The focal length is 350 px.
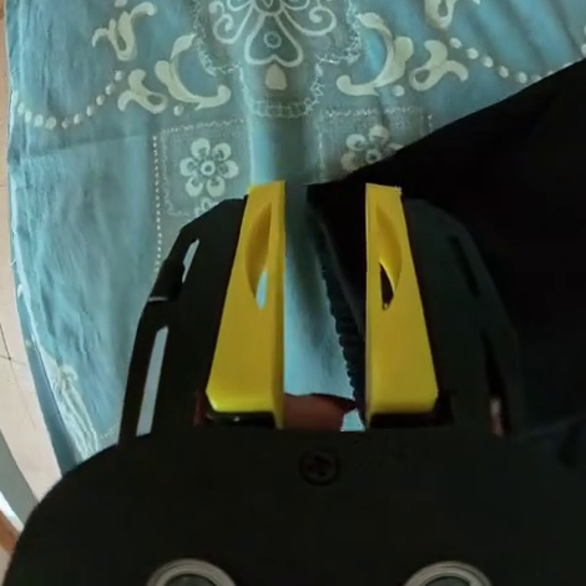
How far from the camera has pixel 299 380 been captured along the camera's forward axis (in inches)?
10.55

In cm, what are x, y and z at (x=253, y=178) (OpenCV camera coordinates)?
(-2.7, -7.5, 22.6)

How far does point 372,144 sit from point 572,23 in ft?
0.66

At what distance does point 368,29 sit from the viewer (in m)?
0.19

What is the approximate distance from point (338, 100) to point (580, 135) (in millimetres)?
175

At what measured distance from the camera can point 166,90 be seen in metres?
0.22

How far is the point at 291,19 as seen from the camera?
0.629ft

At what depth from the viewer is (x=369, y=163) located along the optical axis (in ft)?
0.72

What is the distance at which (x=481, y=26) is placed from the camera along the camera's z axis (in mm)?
175

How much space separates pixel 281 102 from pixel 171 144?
0.283ft

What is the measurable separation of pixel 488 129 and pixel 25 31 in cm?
41.4

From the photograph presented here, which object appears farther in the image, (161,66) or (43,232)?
(43,232)

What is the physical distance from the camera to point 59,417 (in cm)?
33.3

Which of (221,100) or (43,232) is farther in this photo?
(43,232)

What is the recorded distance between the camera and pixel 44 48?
0.21m

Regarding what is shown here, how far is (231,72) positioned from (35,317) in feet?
0.95

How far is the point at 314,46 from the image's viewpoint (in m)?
0.20

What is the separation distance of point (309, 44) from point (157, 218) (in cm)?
16.8

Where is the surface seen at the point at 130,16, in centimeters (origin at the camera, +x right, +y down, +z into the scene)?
(-13.7, -20.7, 20.2)

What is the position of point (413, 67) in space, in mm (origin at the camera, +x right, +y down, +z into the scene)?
(82, -148, 193)

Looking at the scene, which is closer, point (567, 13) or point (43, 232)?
point (567, 13)
